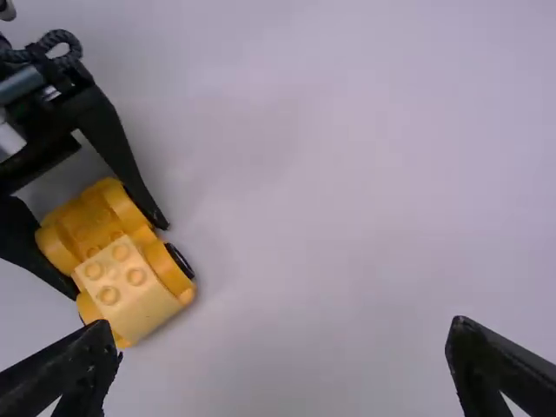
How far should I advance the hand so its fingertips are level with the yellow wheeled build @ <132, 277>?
2.9 inches
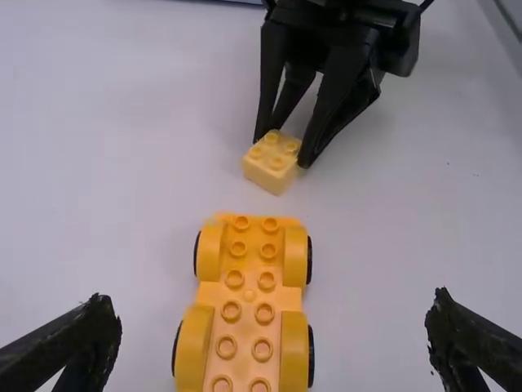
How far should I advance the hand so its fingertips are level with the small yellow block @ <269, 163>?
4.9 inches
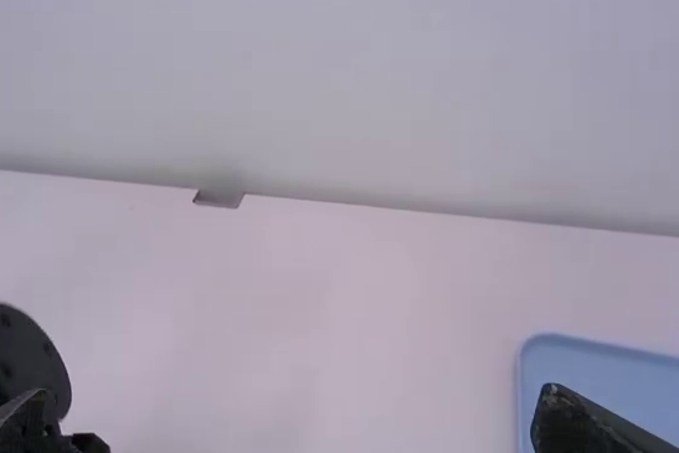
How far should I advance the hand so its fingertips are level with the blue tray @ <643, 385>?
9.7 inches
